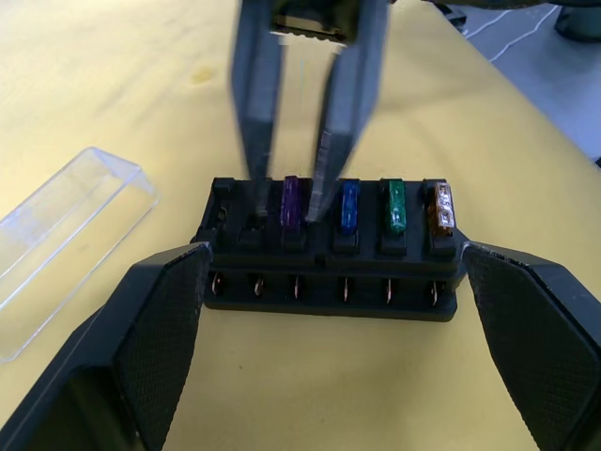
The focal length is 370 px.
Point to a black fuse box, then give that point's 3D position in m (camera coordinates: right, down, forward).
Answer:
(331, 254), at (0.011, 0.010, 0.129)

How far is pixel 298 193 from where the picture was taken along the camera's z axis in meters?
0.136

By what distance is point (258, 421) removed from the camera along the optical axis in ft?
0.403

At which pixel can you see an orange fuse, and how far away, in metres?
[440, 206], 0.126 metres

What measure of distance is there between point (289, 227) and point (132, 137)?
0.476 feet

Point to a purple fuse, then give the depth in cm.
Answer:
[290,202], 13.3 cm

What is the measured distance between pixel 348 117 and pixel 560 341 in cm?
7.6

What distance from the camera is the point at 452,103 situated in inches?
8.64

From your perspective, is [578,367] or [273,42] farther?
[273,42]

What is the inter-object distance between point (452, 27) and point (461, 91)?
83 mm

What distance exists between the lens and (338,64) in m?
0.110

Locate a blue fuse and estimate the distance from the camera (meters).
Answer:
(350, 204), 0.132 meters

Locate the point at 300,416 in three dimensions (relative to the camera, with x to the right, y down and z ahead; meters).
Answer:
(0.000, 0.064, 0.124)

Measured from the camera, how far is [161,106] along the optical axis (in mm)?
243

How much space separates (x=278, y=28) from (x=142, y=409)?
0.368 ft

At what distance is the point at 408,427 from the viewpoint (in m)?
0.118

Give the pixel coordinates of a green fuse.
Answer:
(394,204)

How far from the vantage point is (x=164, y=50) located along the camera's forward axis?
29.2cm

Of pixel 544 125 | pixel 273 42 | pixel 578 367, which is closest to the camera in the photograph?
pixel 578 367

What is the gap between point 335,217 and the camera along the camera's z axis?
135mm

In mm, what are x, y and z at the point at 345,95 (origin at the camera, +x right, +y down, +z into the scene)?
(13, -39, 109)

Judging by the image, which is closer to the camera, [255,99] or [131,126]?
[255,99]
